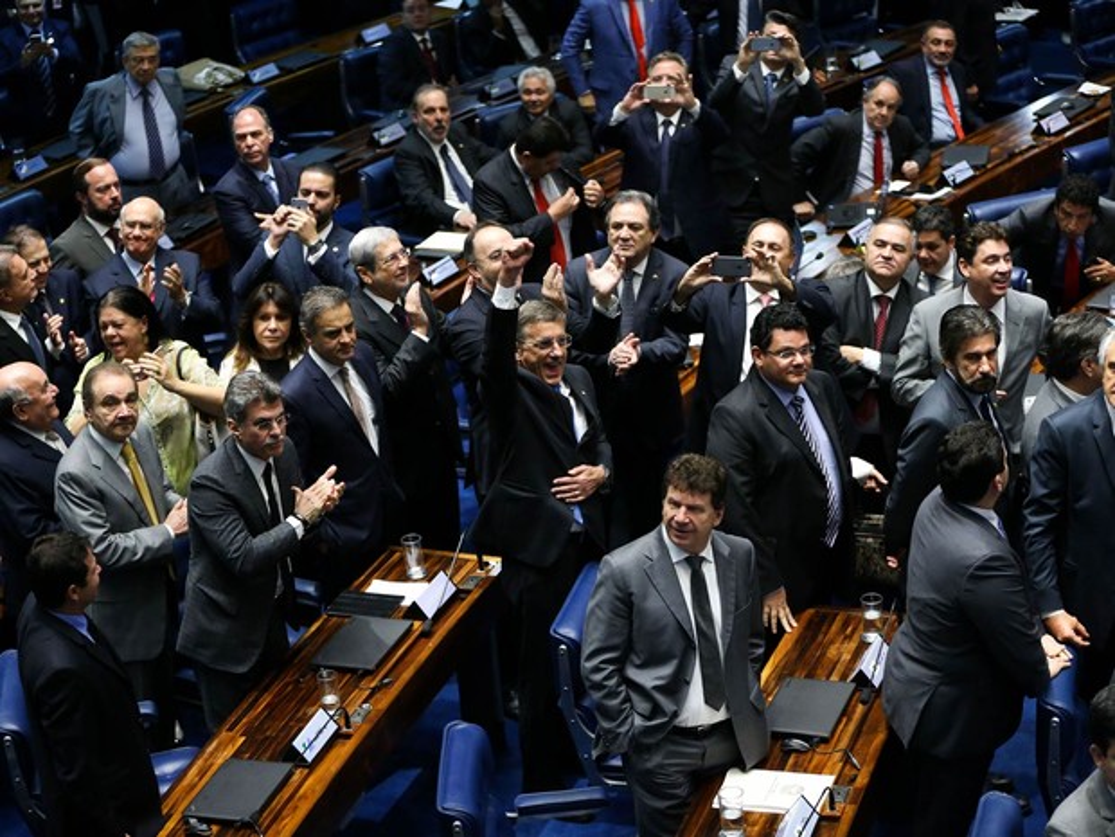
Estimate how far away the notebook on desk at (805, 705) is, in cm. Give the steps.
Opposite edges: (766, 708), (846, 707)
Physical size ≈ 22.6 cm
Size in pixels = √((846 − 766)² + (708 − 707)²) = 80 px
Focal length ≈ 1820 px
Distance = focal length × physical size ÷ size in pixels = 1820 × 22.6 ÷ 80 = 514.1 cm
